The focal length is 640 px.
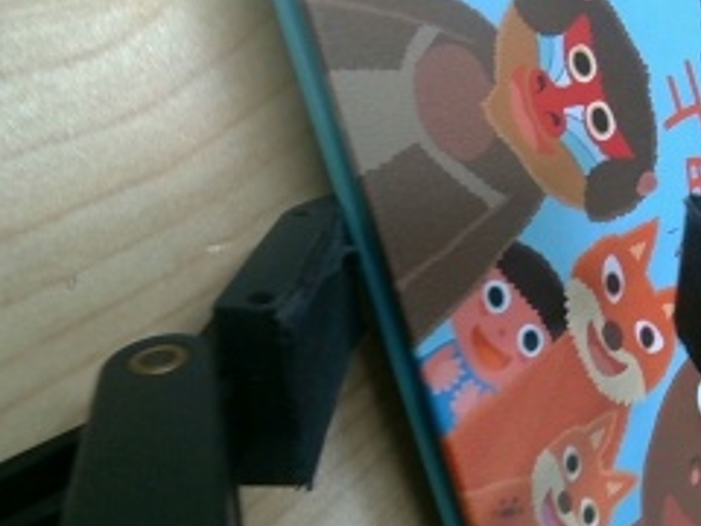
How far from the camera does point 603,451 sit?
0.10 meters

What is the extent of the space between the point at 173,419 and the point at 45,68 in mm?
59

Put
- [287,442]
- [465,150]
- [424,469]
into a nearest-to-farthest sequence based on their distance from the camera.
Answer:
[287,442]
[465,150]
[424,469]

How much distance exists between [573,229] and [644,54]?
4.2 cm

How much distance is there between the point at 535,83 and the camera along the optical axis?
0.10m

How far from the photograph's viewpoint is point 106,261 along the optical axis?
9.5 centimetres

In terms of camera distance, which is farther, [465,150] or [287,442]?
[465,150]

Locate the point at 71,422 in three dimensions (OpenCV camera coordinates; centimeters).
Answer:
(-3.7, 2.1, 9.3)

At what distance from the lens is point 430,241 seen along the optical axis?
8.9cm

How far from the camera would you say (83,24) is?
96 millimetres

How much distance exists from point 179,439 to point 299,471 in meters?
0.02

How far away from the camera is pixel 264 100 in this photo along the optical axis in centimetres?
10.6

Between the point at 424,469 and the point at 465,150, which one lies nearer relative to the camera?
the point at 465,150

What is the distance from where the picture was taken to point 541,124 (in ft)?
0.32

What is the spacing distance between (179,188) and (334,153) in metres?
0.03

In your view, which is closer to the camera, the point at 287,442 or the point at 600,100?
the point at 287,442

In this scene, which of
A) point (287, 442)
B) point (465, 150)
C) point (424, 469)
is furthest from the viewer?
point (424, 469)

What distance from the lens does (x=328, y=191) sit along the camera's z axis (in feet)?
0.36

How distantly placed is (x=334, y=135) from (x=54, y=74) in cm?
4.0

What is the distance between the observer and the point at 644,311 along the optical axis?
0.350 feet

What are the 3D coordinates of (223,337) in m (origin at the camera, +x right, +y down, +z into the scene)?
(-0.013, 0.008, 0.069)

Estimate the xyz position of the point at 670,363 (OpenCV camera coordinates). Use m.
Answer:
(0.058, 0.019, 0.109)

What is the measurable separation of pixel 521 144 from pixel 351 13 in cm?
3.2
